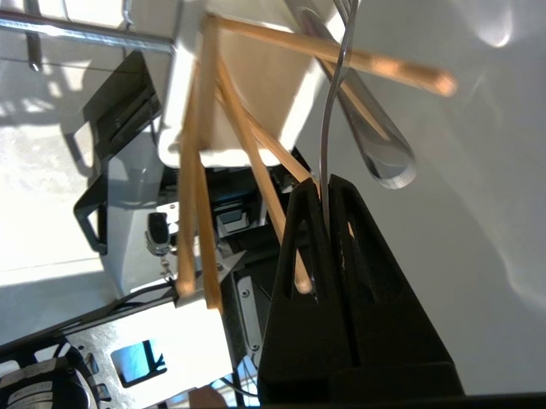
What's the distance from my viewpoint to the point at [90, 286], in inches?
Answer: 46.7in
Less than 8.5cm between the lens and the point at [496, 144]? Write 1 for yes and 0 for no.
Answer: 0
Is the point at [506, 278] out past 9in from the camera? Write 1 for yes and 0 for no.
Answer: 0
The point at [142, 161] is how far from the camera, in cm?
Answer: 60.9cm
